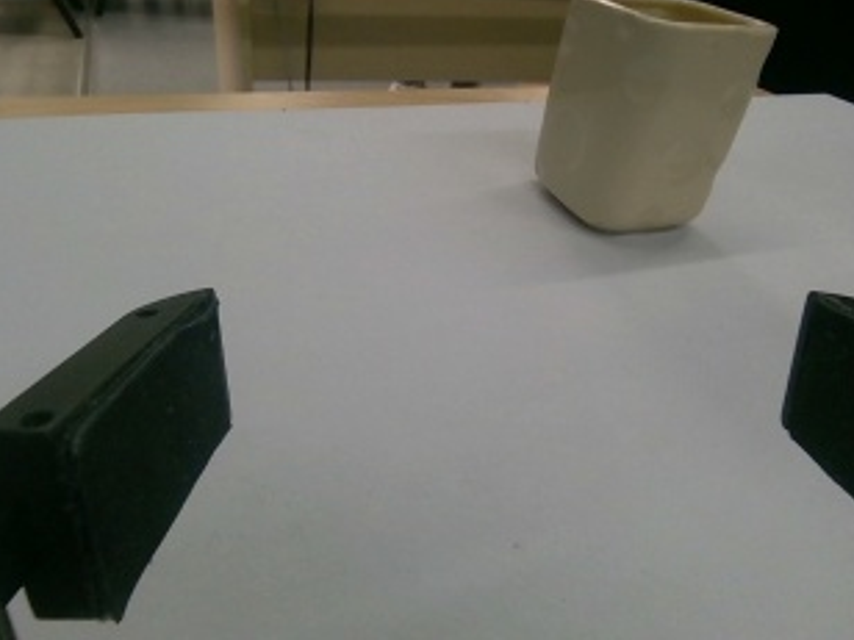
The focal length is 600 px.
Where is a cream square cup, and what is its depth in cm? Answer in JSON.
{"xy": [661, 54], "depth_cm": 26.6}
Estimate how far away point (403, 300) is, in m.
0.259
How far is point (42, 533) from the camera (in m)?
0.061
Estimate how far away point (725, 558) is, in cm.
17.7
